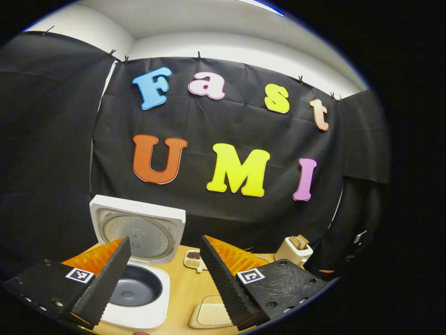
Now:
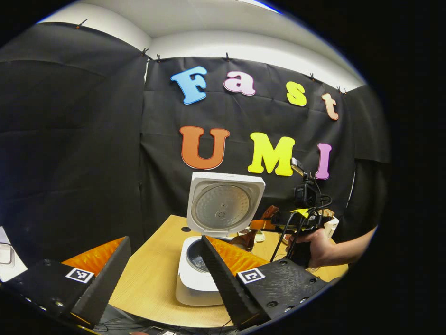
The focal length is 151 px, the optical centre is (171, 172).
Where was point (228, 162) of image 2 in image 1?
[183, 177]
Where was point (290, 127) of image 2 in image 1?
[266, 137]
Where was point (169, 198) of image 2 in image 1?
hidden
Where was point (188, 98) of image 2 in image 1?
[147, 103]
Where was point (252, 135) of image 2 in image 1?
[215, 146]
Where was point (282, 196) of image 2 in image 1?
[249, 220]
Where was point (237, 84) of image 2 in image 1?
[204, 87]
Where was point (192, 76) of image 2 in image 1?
[154, 78]
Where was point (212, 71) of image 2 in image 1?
[178, 73]
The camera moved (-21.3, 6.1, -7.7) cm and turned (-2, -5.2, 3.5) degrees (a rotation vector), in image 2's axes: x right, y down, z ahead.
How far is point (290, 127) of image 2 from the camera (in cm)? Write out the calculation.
Match in image 1: (266, 137)
Lens distortion: too large to triangulate
Depth by eye ≈ 73.4 cm
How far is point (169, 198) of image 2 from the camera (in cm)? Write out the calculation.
Match in image 1: hidden, so can't triangulate
Depth by eye ≈ 100.9 cm
